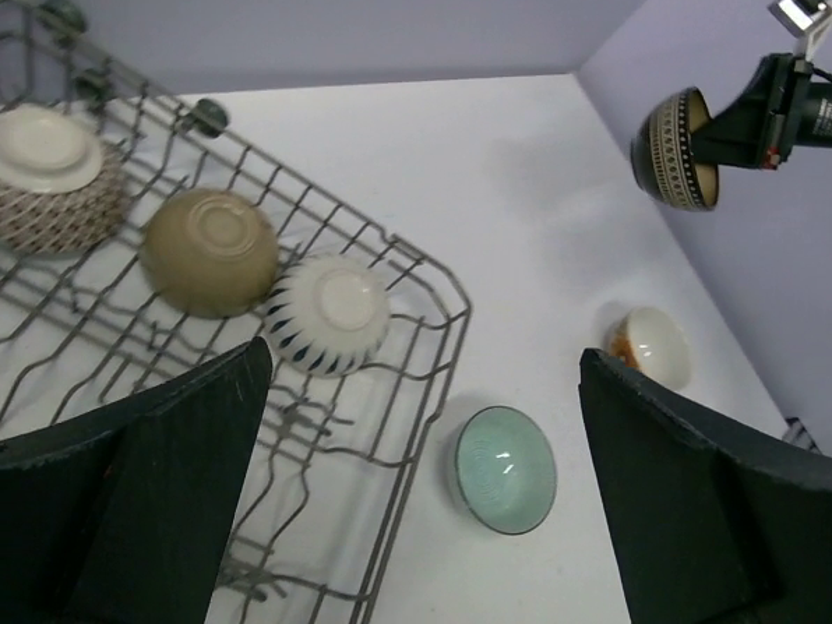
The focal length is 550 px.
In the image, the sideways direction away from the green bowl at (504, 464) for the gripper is left.
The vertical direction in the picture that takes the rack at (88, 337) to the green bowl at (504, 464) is down.
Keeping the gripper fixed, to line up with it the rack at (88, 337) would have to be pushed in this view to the right.
